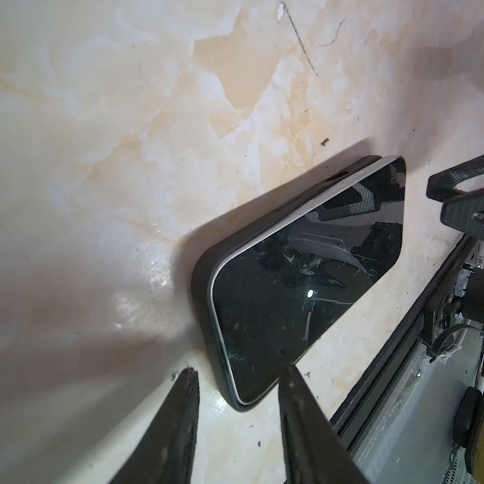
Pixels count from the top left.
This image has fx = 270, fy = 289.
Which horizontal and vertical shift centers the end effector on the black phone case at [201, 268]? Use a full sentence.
The in-plane displacement between the gripper axis and the black phone case at [201, 268] amounts to 12 millimetres left and 32 millimetres up.
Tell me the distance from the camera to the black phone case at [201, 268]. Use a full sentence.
The distance between the camera and the black phone case at [201, 268] comes out to 98 millimetres.
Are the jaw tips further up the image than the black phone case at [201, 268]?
No.
